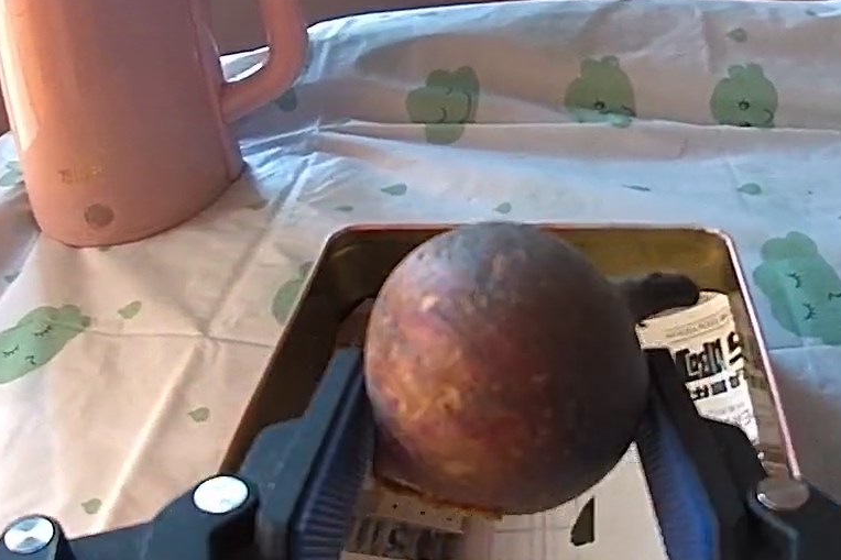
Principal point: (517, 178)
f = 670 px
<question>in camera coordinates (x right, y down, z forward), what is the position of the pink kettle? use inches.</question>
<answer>(-7.9, -1.9, 12.2)</answer>
